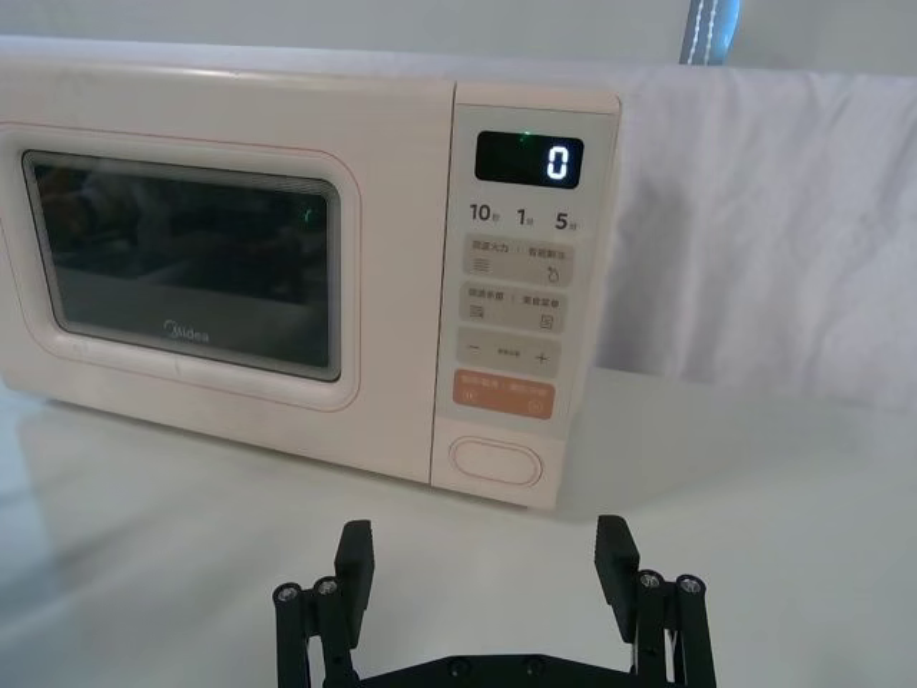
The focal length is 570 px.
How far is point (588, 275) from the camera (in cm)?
29.4
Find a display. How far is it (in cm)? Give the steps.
Pixel: (526, 158)
Edges: (476, 153), (581, 164)
Span in pixels = sqrt((581 - 476)**2 + (164 - 153)**2) = 106 px
True span ~ 5.3 cm
Distance = focal length * true span / span in pixels = 570 * 5.3 / 106 = 28.5 cm
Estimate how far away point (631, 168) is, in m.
0.601
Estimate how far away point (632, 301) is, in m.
0.645
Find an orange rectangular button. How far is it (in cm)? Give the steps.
Pixel: (495, 393)
Edges: (452, 385), (553, 402)
Span in pixels = sqrt((553 - 452)**2 + (402 - 385)**2) = 102 px
True span ~ 5.9 cm
Distance = focal length * true span / span in pixels = 570 * 5.9 / 102 = 33.0 cm
